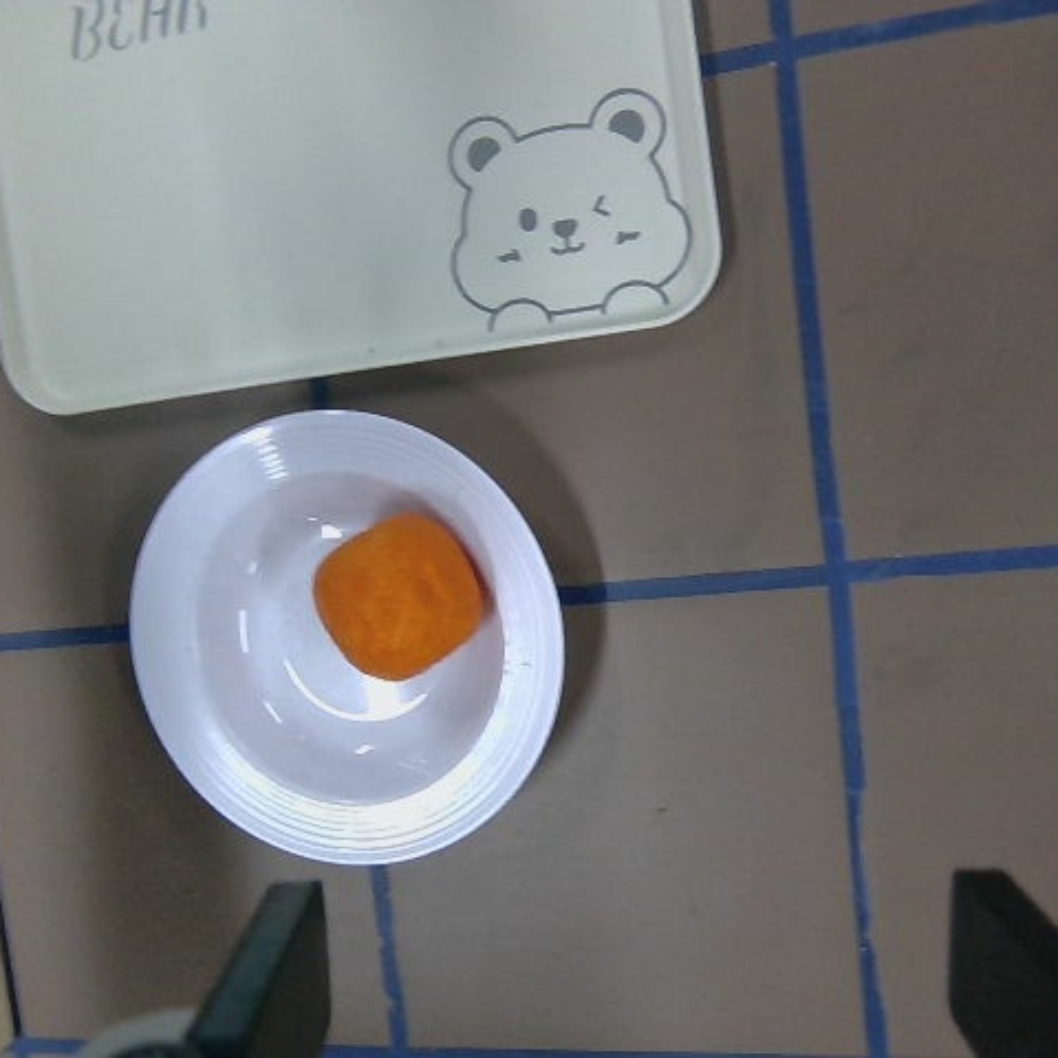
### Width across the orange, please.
Just about 7 centimetres.

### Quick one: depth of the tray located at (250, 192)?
The depth is 52 centimetres.

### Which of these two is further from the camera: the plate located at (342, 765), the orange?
I think the plate.

